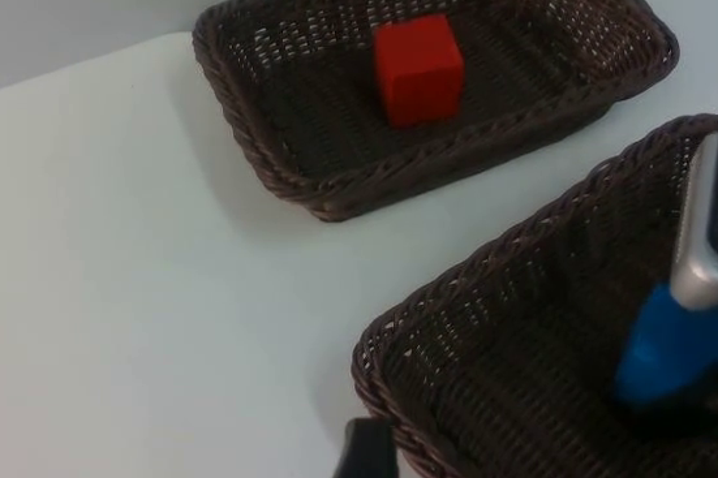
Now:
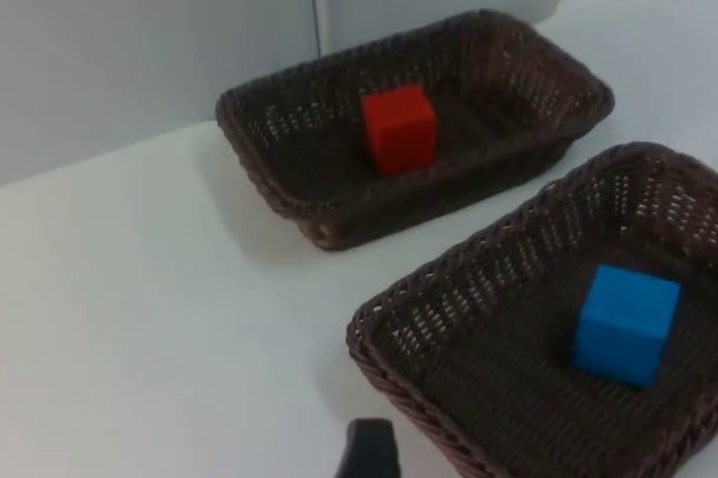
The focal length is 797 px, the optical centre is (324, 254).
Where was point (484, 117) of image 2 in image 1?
[515, 51]
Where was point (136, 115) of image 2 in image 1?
[95, 26]
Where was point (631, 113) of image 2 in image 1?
[686, 51]
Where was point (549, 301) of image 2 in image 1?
[586, 305]
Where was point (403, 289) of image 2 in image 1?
[421, 301]
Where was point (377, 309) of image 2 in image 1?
[389, 326]
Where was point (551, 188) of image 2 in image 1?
[603, 169]
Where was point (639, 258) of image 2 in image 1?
hidden
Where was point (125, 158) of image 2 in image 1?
[84, 79]
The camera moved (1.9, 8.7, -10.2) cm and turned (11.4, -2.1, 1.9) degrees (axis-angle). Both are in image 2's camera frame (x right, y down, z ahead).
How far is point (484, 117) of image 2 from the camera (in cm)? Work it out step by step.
Match in image 1: (515, 51)
Lens distortion: small
With the camera's turn undone = (515, 51) rotated by (-11.4, 2.1, -1.9) degrees = (536, 206)
Shift in y = 206 - 117 = 89 px
Pixels from centre = 206 - 254 = -48 px
Depth = (focal length · move down - pixels from centre · move ahead) / shift = (797 · 8.7 - (-48) · (-10.2)) / 89 = (6933.9 - 489.6) / 89 = 6444.3 / 89 = 72.4 cm
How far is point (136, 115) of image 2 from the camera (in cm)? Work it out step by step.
Match in image 1: (95, 26)
Lens distortion: small
With the camera's turn undone = (95, 26) rotated by (-11.4, 2.1, -1.9) degrees = (129, 199)
Shift in y = 199 - 115 = 84 px
Pixels from centre = 199 - 254 = -55 px
Depth = (focal length · move down - pixels from centre · move ahead) / shift = (797 · 8.7 - (-55) · (-10.2)) / 84 = (6933.9 - 561) / 84 = 6372.9 / 84 = 75.9 cm
